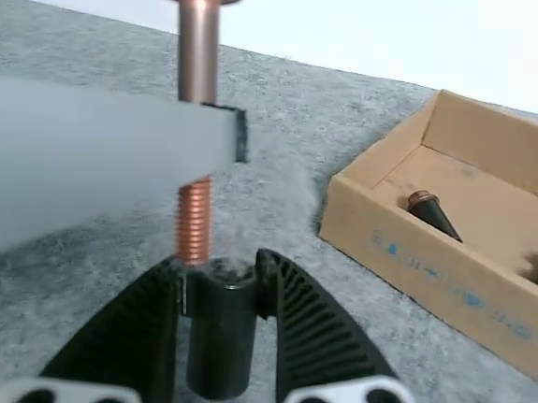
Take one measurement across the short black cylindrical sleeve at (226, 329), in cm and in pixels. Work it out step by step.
Actual size ≈ 1.7 cm
Opposite edges: (191, 329), (254, 329)
Size in pixels = 254 − 191 = 63 px
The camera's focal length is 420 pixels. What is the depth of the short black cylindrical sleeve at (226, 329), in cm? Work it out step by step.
Depth = focal length × actual size / size in pixels = 420 × 1.7 / 63 = 11.3 cm
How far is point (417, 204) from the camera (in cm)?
27.8
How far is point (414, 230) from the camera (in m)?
0.214
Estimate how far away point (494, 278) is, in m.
0.194
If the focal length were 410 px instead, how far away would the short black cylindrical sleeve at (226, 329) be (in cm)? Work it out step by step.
Depth = focal length × actual size / size in pixels = 410 × 1.7 / 63 = 11.1 cm
